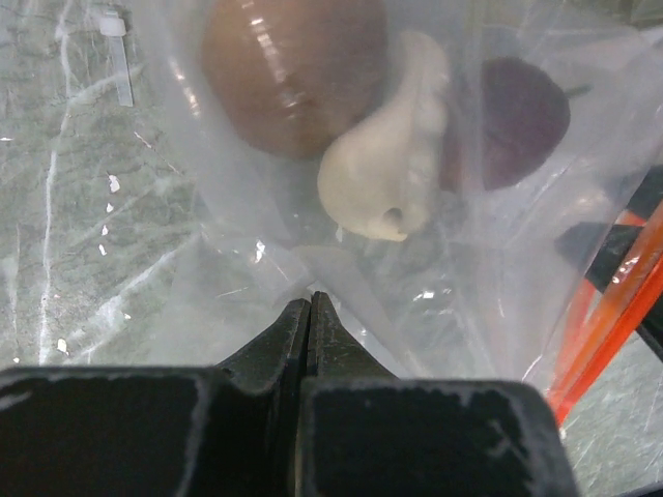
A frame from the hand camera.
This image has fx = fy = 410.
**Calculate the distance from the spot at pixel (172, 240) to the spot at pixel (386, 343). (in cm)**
13.3 cm

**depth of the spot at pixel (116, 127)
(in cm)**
16.3 cm

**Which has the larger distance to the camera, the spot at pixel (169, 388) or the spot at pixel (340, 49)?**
the spot at pixel (340, 49)

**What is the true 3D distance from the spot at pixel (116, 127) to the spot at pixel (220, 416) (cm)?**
15.9 cm

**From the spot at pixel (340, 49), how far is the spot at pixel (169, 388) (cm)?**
16.4 cm

